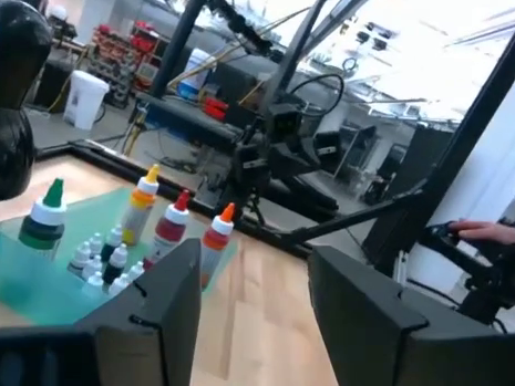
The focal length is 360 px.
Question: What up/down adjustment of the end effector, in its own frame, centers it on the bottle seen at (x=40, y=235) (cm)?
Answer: 9.5 cm down.

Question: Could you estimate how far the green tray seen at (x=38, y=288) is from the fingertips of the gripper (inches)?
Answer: 11.3 in.

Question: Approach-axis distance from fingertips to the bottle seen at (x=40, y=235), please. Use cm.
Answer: 20.3 cm.

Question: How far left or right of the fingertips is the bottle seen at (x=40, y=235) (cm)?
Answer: 18.5 cm to the left.

